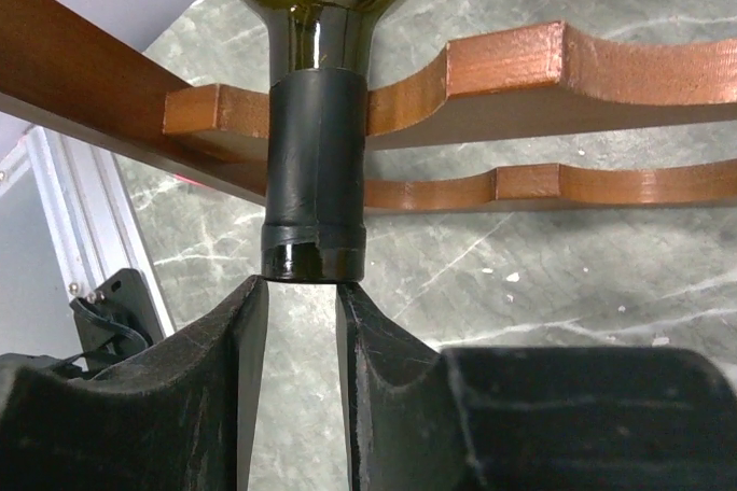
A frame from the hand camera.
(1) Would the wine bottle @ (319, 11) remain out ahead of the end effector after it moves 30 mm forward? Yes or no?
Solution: yes
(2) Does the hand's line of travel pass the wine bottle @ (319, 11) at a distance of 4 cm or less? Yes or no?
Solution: no
